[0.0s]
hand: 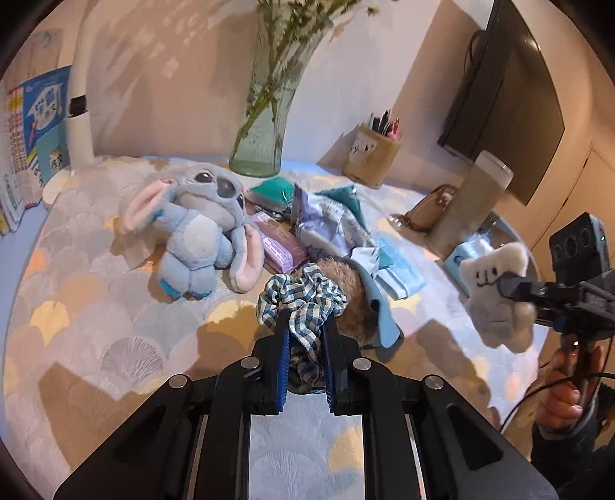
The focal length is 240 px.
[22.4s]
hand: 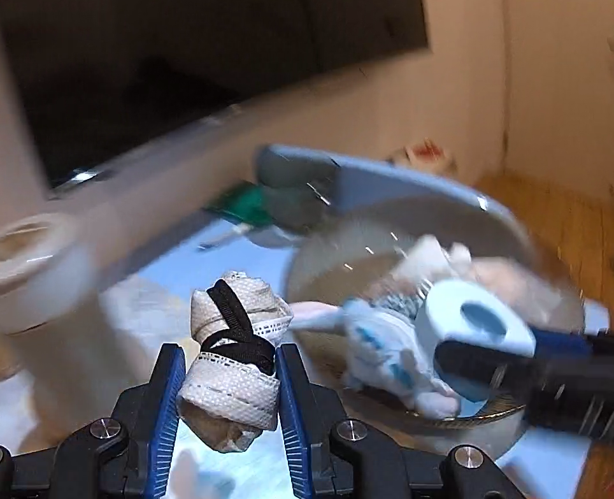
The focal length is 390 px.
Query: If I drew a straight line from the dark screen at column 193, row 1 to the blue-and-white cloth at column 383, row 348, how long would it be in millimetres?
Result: 412 millimeters
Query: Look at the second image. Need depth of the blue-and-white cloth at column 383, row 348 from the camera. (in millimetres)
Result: 215 millimeters
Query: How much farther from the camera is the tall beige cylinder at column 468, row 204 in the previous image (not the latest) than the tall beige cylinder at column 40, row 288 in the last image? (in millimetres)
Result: 160 millimeters
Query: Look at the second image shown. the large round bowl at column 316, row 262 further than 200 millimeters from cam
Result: Yes
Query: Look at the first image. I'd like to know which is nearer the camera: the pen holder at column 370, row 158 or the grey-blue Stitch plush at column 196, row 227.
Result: The grey-blue Stitch plush
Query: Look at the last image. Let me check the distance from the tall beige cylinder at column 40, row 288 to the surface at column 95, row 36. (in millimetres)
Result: 288 millimeters
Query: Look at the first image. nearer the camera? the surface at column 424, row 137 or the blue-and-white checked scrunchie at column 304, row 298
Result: The blue-and-white checked scrunchie at column 304, row 298
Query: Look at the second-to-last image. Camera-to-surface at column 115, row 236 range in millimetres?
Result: 202 millimeters
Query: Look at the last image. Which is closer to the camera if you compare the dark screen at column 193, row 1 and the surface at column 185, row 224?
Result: The dark screen at column 193, row 1
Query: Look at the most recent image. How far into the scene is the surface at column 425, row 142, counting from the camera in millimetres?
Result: 1339 millimeters
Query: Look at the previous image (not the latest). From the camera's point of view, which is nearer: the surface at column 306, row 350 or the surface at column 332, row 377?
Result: The surface at column 332, row 377
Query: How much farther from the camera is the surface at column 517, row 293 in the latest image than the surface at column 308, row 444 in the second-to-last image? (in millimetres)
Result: 190 millimeters
